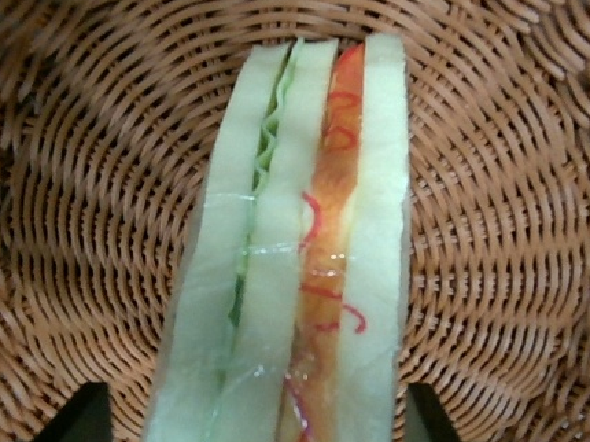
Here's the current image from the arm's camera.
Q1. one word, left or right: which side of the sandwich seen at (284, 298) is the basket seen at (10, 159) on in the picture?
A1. Left.

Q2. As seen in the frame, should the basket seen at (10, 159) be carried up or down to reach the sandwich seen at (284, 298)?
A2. Down.

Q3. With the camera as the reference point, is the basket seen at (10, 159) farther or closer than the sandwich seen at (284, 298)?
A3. Farther.

